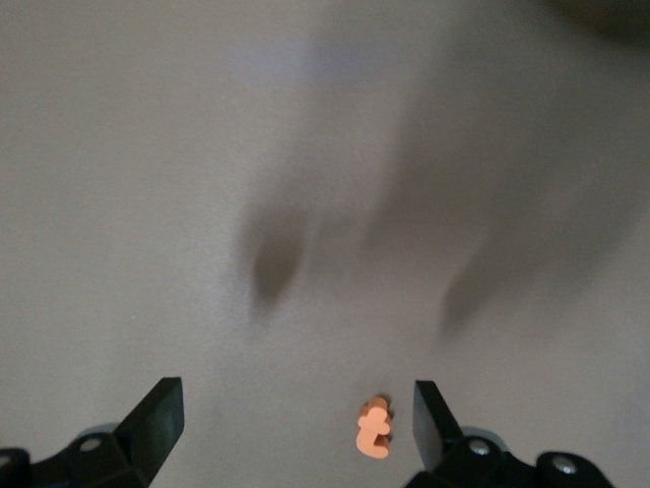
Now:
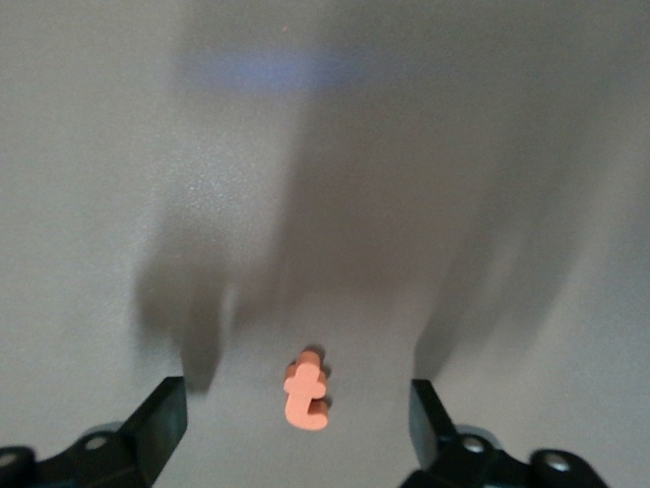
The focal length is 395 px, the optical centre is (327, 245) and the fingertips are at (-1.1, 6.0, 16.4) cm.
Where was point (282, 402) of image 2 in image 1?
[355, 433]
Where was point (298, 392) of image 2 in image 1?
[368, 428]
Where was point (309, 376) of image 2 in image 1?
[378, 417]
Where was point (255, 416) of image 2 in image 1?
[331, 439]
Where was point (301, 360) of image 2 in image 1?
[373, 404]
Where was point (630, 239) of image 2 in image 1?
out of view
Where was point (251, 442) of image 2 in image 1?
[325, 463]
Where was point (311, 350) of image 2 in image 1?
[381, 397]
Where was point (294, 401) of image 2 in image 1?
[364, 434]
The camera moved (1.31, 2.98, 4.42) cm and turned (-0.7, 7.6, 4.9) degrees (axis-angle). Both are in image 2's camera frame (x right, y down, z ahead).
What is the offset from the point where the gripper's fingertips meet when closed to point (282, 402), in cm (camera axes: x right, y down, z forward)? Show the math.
Same point in image 1: (355, 433)
Lens distortion: small
Corrected for the turn = (355, 433) rotated by (0.7, -7.6, -4.9) degrees = (318, 426)
Parallax in x = 318 - 282 = 36 px
Pixels from centre = 318 - 327 = -9 px
Depth = (focal length * move right - pixels from centre * move ahead) / parallax = (395 * 1.31 - (-9) * 4.42) / 36 = (517.45 - (-39.78)) / 36 = 557.23 / 36 = 15.5 cm
Right of the camera = (x - centre x) * depth / focal length = (282 - 327) * 15.5 / 395 = -1.8 cm
Down from the camera = (y - centre y) * depth / focal length = (402 - 245) * 15.5 / 395 = 6.2 cm
From the fingertips = (right, down, depth) - fingertips = (-1.8, 6.2, 15.5) - (-1.1, 6.0, 16.4) = (-0.7, 0.2, -0.9) cm
Would closing now pinch that exact spot? yes
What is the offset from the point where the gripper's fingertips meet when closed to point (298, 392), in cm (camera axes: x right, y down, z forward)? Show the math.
Same point in image 1: (368, 428)
Lens distortion: small
Corrected for the turn = (368, 428) rotated by (0.7, -7.6, -4.9) degrees = (330, 419)
Parallax in x = 330 - 298 = 32 px
Pixels from centre = 330 - 327 = 3 px
Depth = (focal length * move right - pixels from centre * move ahead) / parallax = (395 * 1.31 - 3 * 4.42) / 32 = (517.45 - 13.26) / 32 = 504.19 / 32 = 15.8 cm
Right of the camera = (x - centre x) * depth / focal length = (298 - 327) * 15.8 / 395 = -1.2 cm
Down from the camera = (y - centre y) * depth / focal length = (392 - 245) * 15.8 / 395 = 5.9 cm
From the fingertips = (right, down, depth) - fingertips = (-1.2, 5.9, 15.8) - (-1.1, 6.0, 16.4) = (-0.1, -0.1, -0.6) cm
Would closing now pinch that exact spot? yes
